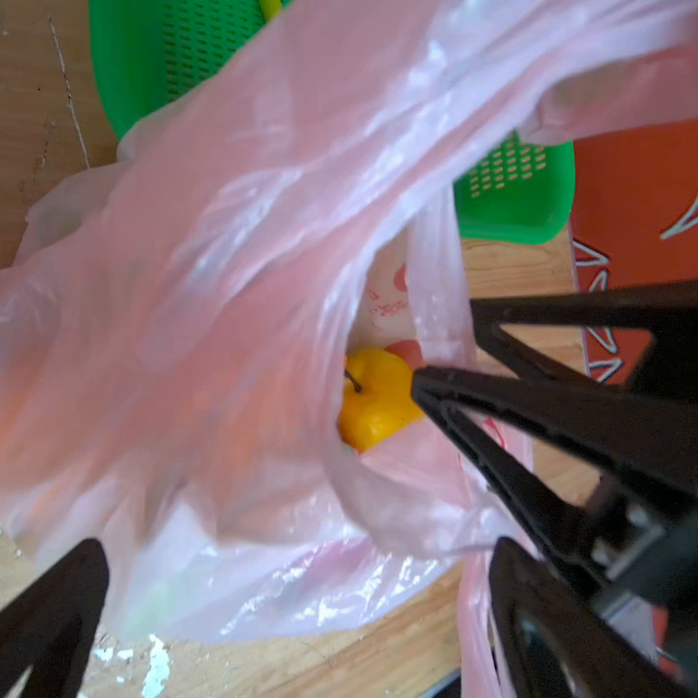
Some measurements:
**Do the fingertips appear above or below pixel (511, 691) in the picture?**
above

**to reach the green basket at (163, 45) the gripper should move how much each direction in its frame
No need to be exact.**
left: 9 centimetres; up: 14 centimetres; forward: 28 centimetres

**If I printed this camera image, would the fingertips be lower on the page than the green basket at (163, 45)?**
yes

